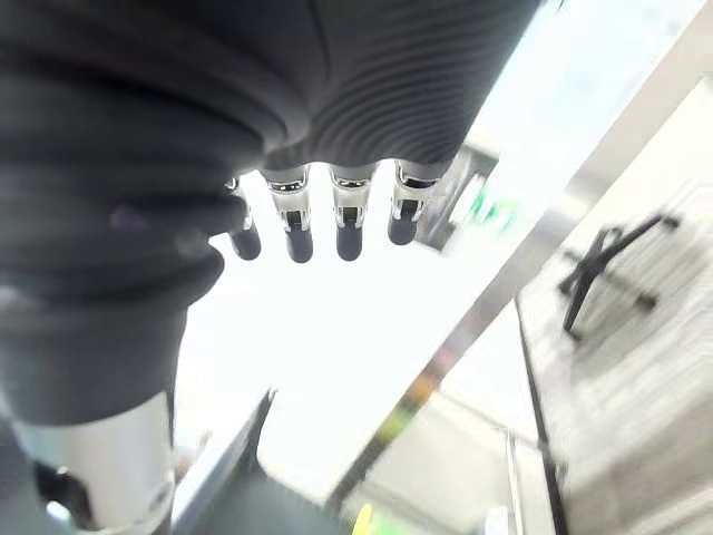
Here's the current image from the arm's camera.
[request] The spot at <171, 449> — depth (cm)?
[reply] approximately 7.5cm
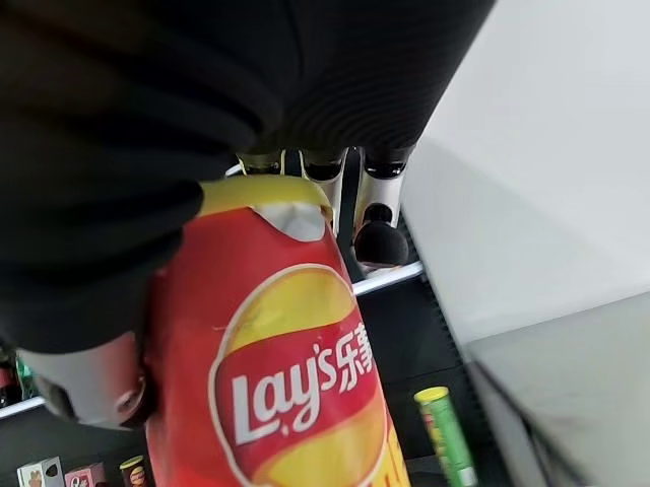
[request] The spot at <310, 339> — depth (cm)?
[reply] approximately 8.0cm
